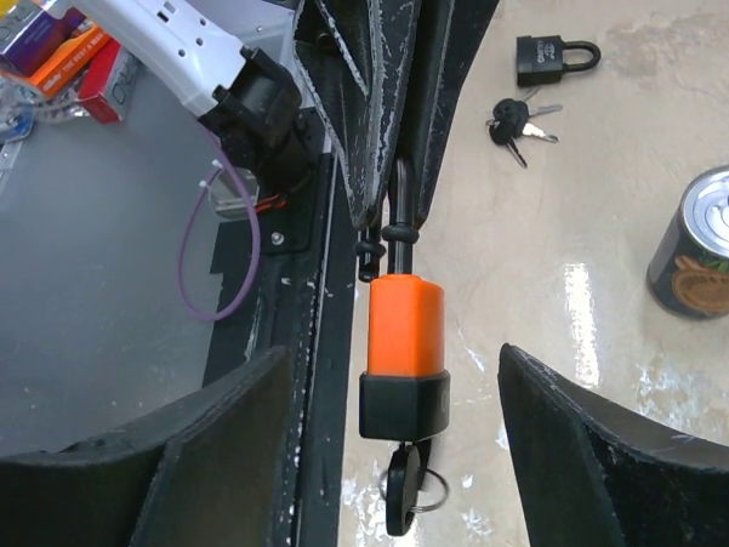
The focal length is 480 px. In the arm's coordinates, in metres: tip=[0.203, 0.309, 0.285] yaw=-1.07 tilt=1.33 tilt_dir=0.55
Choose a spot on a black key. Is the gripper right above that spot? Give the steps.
Black key: pixel (405, 494)
Going straight down, the gripper lands at: (393, 355)
Offset right in the image ≈ 0.006 m
Offset up in the image ≈ -0.041 m
Image right, in the arm's axes = (cos(yaw), sin(yaw)) = (cos(-1.07), sin(-1.07)) = (0.480, -0.877)
Image up, in the arm's axes = (-sin(yaw), cos(yaw)) = (0.877, 0.480)
Move = offset right * image right + offset up * image up = 0.006 * (0.480, -0.877) + (-0.041) * (0.877, 0.480) = (-0.033, -0.025) m
Target = tip + move = (0.203, 0.309) + (-0.033, -0.025) = (0.170, 0.284) m
Length of the move = sqrt((-0.033)^2 + (-0.025)^2) = 0.041 m
Lined up (within 0.02 m)? 0.041 >= 0.02, so no
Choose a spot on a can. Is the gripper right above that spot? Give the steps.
Can: pixel (715, 243)
Going straight down, the gripper lands at: (393, 355)
Offset right in the image ≈ 0.172 m
Offset up in the image ≈ 0.113 m
Image right, in the arm's axes = (cos(yaw), sin(yaw)) = (cos(-1.07), sin(-1.07)) = (0.480, -0.877)
Image up, in the arm's axes = (-sin(yaw), cos(yaw)) = (0.877, 0.480)
Move = offset right * image right + offset up * image up = 0.172 * (0.480, -0.877) + 0.113 * (0.877, 0.480) = (0.182, -0.097) m
Target = tip + move = (0.203, 0.309) + (0.182, -0.097) = (0.385, 0.212) m
Length of the move = sqrt(0.182^2 + (-0.097)^2) = 0.206 m
Lined up (within 0.02 m)? 0.206 >= 0.02, so no
